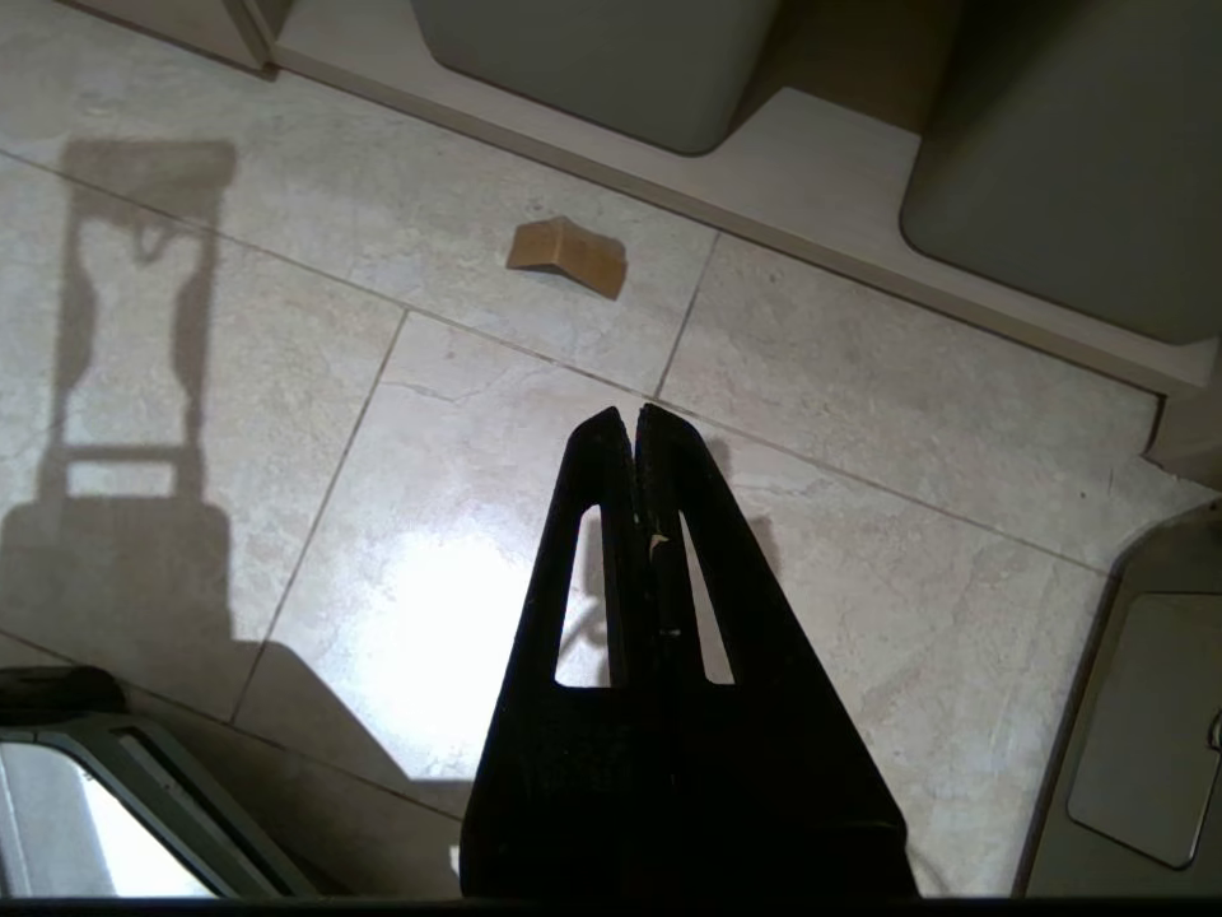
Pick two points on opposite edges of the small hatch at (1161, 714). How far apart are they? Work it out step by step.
Physical span ≈ 16.0 cm
Edge pixels: (1124, 845), (1197, 594)
Apparent span = √((1197 − 1124)² + (845 − 594)²) = 261 px
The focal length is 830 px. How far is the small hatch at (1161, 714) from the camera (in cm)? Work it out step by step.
Distance from the camera = focal length × physical span / apparent span = 830 × 16.0 / 261 = 50.9 cm
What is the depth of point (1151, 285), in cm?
50.8
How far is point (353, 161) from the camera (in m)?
0.637
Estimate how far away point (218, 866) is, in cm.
35.1
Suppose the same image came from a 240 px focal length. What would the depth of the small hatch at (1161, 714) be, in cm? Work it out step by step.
Distance from the camera = focal length × physical span / apparent span = 240 × 16.0 / 261 = 14.7 cm
